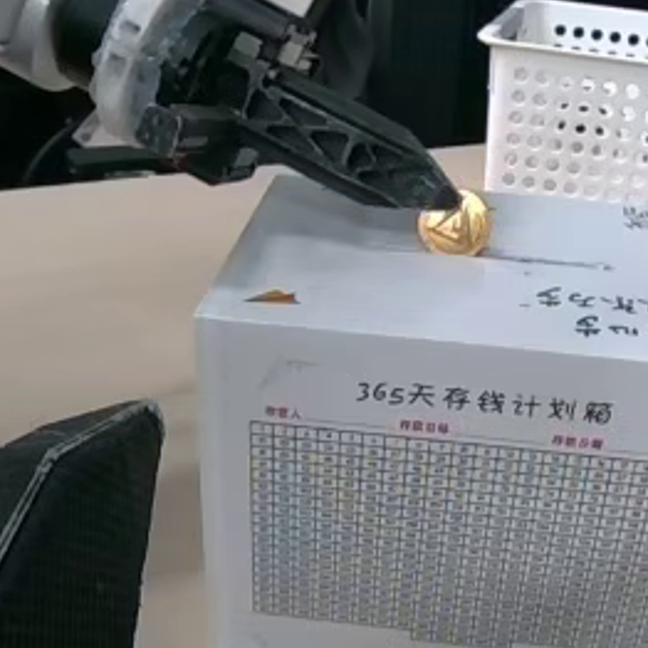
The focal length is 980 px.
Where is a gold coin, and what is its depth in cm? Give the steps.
Position in the image: (453, 223)
Opposite edges: (416, 223), (490, 223)
Size in pixels = 490 − 416 = 74 px
Actual size ≈ 2.3 cm
Depth = focal length × actual size ÷ size in pixels = 980 × 2.3 ÷ 74 = 30.5 cm
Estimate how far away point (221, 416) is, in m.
0.276
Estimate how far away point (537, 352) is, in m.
0.261
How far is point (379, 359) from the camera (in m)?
0.264
